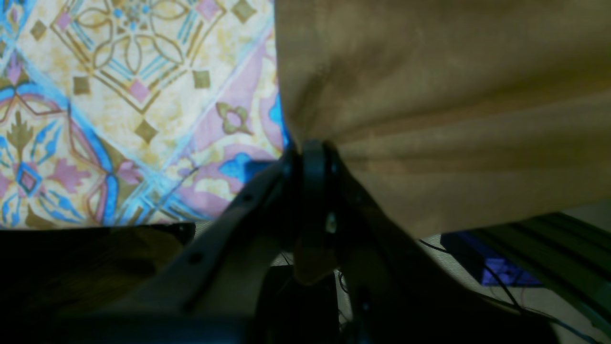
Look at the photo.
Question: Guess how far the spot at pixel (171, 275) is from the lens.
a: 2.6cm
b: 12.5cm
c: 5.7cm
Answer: c

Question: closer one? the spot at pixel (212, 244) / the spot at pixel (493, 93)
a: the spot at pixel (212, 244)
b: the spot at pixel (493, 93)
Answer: a

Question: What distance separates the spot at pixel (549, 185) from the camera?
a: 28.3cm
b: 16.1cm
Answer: b

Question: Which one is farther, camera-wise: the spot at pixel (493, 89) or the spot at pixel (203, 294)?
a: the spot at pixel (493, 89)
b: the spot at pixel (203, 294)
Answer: a

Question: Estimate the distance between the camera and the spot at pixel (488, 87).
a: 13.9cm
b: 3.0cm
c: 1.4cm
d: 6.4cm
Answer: a

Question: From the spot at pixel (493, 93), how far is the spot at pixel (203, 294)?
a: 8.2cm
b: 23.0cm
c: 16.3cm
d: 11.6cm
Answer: c

